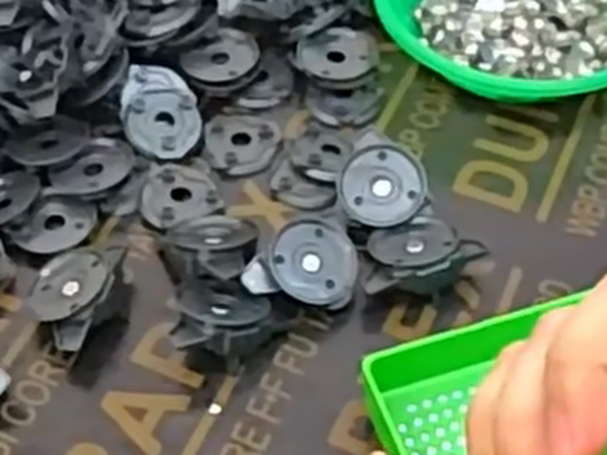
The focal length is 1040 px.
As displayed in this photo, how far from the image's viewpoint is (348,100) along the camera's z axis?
22.94 inches

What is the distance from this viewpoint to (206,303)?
47.8 cm

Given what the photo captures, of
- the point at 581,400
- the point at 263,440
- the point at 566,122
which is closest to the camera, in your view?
the point at 581,400

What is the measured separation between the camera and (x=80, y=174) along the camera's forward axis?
1.747 feet

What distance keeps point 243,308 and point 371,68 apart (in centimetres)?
17.7

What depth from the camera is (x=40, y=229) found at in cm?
52.2

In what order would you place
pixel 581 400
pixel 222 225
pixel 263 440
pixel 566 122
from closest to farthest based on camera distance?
1. pixel 581 400
2. pixel 263 440
3. pixel 222 225
4. pixel 566 122

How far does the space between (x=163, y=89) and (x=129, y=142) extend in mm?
39

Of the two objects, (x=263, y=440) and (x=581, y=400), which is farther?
(x=263, y=440)

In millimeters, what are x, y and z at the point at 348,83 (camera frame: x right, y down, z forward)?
(25, -80, 578)

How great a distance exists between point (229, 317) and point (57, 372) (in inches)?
3.29

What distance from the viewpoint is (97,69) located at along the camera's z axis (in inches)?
21.69

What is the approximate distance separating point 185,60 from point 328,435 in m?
0.23

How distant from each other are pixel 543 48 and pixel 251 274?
23.2 centimetres

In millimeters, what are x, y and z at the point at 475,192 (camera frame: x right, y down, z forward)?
(89, -18, 540)

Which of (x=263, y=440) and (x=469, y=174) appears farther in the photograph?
(x=469, y=174)

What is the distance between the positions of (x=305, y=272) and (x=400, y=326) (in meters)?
0.05

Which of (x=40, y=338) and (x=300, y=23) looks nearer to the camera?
(x=40, y=338)

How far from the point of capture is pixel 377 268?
0.49 m

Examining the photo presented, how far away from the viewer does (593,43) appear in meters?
0.59

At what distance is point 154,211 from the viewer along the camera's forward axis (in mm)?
527

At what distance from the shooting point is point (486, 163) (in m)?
0.55

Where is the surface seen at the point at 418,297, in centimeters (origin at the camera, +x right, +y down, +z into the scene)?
(5.4, 3.3, 49.4)
